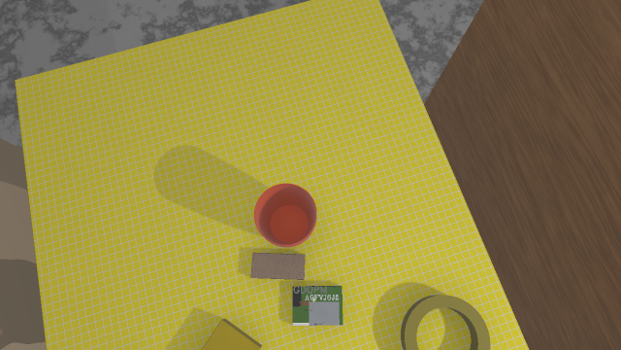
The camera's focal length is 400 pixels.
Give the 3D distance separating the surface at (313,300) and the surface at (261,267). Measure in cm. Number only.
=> 8.2
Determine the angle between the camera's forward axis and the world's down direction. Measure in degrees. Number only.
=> 16
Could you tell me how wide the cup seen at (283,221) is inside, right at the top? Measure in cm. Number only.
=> 7.4
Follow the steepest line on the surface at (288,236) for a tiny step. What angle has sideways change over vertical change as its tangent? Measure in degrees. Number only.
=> 89
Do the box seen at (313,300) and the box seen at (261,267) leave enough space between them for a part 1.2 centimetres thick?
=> no
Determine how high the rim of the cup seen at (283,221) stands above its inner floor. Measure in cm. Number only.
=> 7.4
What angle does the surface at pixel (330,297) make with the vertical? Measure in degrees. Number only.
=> 90
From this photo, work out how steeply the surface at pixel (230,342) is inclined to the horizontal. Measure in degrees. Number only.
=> 0
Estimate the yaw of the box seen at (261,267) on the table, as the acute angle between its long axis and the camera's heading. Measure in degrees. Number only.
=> 86
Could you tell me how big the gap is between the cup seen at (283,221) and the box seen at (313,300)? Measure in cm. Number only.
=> 5.3
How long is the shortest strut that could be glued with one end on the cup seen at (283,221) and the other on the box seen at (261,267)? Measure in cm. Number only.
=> 1.2
